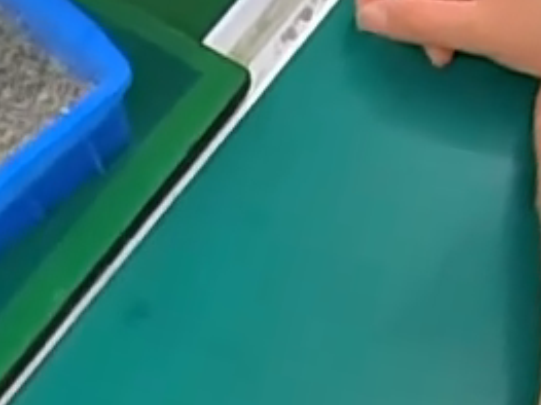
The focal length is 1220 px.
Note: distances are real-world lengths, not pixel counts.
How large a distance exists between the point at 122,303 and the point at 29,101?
3.62 inches

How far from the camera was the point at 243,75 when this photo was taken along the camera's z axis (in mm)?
513

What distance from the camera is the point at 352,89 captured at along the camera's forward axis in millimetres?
522

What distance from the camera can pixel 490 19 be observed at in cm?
48.3

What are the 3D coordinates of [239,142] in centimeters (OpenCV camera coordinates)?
(-1.3, -2.5, 51.1)

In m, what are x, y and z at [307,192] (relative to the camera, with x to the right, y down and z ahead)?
(0.015, -0.004, 0.504)

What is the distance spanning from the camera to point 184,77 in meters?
0.520

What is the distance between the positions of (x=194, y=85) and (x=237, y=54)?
0.094ft

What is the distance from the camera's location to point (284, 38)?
540 mm

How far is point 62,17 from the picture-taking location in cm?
47.5

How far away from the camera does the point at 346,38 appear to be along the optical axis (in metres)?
0.532

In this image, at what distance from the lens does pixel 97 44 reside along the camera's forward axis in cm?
46.6

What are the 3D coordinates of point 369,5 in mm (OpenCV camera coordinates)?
(42, -84, 512)

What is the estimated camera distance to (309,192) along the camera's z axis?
50.4 cm
